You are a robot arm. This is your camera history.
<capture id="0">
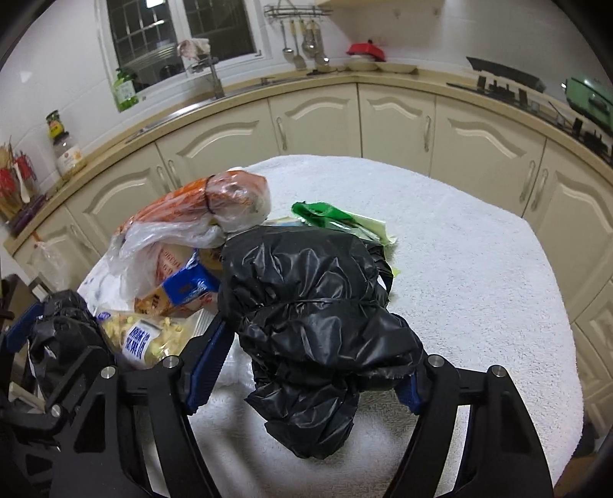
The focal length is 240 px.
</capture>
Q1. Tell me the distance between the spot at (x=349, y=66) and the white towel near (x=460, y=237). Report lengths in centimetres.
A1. It comes to 154.4 centimeters.

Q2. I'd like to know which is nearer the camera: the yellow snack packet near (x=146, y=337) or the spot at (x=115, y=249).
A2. That would be the yellow snack packet near (x=146, y=337).

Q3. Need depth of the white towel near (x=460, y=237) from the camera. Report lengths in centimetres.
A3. Somewhere near 18.3 centimeters.

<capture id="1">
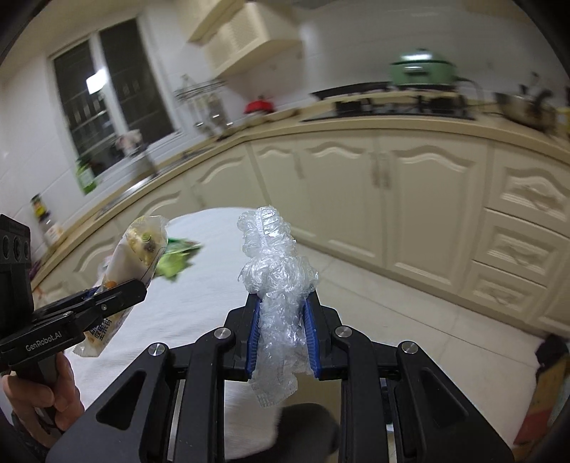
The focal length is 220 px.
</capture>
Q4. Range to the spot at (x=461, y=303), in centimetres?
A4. I'd estimate 71.6 centimeters.

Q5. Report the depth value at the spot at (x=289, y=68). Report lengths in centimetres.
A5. The spot at (x=289, y=68) sits about 124.9 centimeters away.

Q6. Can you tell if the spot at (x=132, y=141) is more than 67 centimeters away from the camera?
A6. yes

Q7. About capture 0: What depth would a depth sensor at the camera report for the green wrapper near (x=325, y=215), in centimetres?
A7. 15.9 centimeters or so.

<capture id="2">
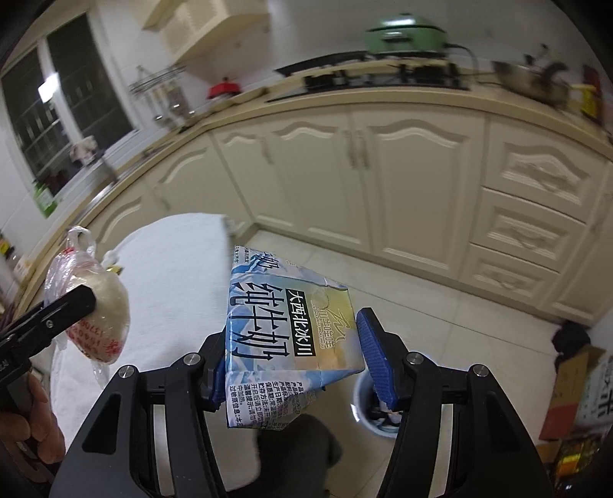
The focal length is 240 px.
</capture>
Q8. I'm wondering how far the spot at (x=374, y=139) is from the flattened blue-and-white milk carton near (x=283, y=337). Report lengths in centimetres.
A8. ~70.5 centimeters

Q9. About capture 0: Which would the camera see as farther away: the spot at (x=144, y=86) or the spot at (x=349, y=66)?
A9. My answer is the spot at (x=349, y=66).

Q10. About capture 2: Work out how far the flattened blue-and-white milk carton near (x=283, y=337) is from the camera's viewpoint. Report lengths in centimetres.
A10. I'd say 8.7 centimeters.

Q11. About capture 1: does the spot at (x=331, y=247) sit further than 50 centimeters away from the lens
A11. yes

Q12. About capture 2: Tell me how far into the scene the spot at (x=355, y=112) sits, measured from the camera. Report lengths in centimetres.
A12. The spot at (x=355, y=112) sits about 60.3 centimeters away.

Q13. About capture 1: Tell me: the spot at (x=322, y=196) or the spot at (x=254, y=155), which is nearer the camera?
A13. It looks like the spot at (x=322, y=196) is nearer.

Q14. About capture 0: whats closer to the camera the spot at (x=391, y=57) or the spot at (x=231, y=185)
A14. The closer one is the spot at (x=231, y=185).

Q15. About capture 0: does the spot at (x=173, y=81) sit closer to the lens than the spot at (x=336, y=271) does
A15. no

